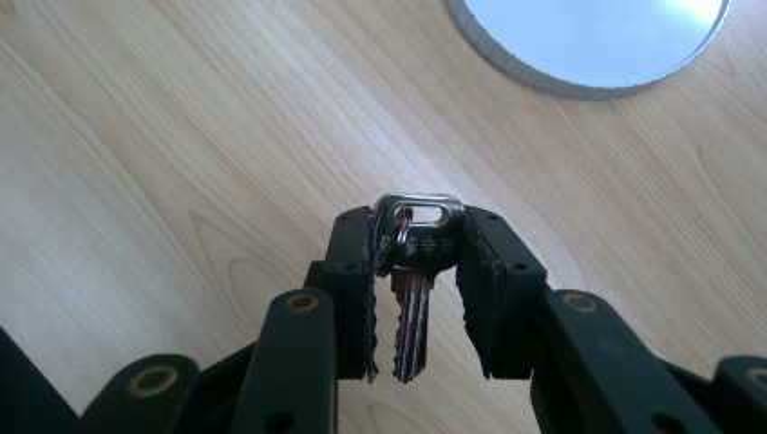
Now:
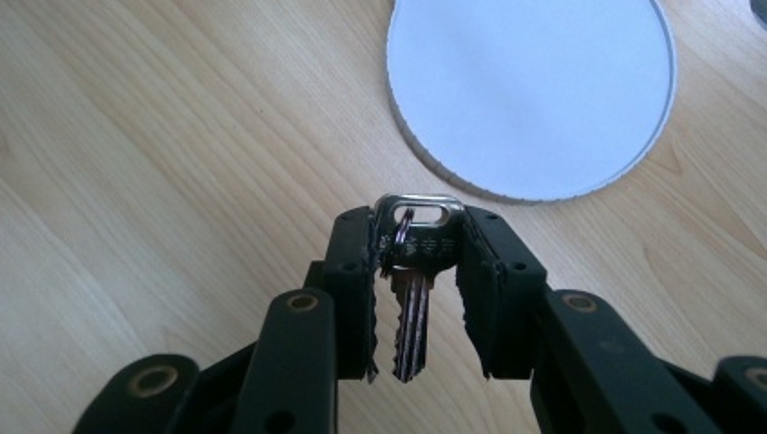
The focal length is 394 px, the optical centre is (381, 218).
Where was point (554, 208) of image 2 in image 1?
[609, 104]
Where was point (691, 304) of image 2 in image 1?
[743, 205]
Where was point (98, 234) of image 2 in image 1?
[118, 108]
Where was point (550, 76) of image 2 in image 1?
out of view
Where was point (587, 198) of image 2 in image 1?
[641, 95]
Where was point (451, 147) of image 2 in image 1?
[510, 28]
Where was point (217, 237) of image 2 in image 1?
[255, 117]
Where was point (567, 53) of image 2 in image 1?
out of view
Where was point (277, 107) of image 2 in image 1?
out of view
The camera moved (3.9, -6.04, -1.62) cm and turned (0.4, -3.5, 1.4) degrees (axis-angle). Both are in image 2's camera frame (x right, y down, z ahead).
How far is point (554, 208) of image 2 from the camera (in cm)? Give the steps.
In image 1: (609, 104)
Lens distortion: small
With the camera's turn undone = (609, 104) rotated by (-0.4, 3.5, -1.4) degrees = (639, 97)
Shift in y = 97 - 208 = -111 px
Pixels from centre = 97 - 218 = -121 px
Depth = (focal length * move down - pixels from centre * move ahead) / shift = (394 * (-6.04) - (-121) * (-1.62)) / (-111) = (-2379.76 - 196.02) / (-111) = -2575.78 / (-111) = 23.2 cm
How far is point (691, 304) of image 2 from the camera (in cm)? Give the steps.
In image 1: (743, 205)
Lens distortion: small
With the camera's turn undone = (743, 205) rotated by (-0.4, 3.5, -1.4) degrees = (790, 197)
Shift in y = 197 - 304 = -107 px
Pixels from centre = 197 - 218 = -21 px
Depth = (focal length * move down - pixels from centre * move ahead) / shift = (394 * (-6.04) - (-21) * (-1.62)) / (-107) = (-2379.76 - 34.02) / (-107) = -2413.78 / (-107) = 22.6 cm
